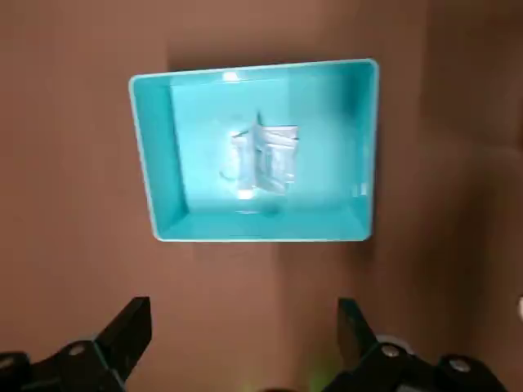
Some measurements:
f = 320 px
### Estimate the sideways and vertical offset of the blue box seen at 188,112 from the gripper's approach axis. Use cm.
12cm to the left and 15cm up

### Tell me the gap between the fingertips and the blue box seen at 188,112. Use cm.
approx. 43cm

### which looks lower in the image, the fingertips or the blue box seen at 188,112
the fingertips

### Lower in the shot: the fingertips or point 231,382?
point 231,382

